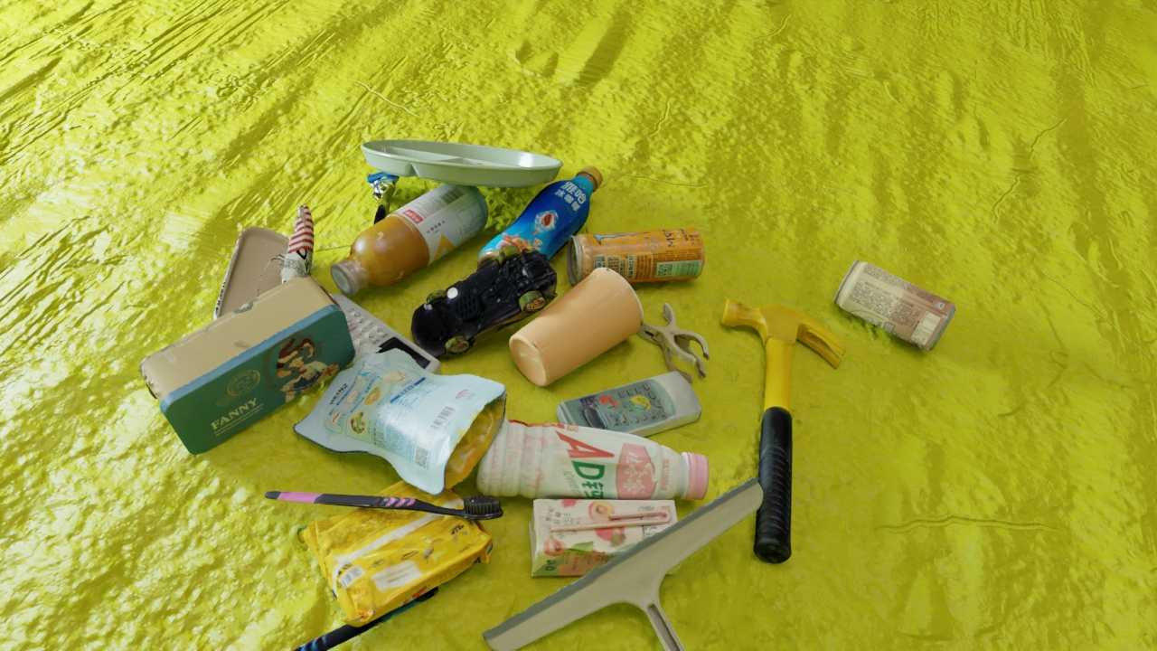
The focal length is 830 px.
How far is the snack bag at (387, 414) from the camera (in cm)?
71.6
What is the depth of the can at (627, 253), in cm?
91.8
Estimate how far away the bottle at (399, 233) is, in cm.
89.2
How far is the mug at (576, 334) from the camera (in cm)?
82.5
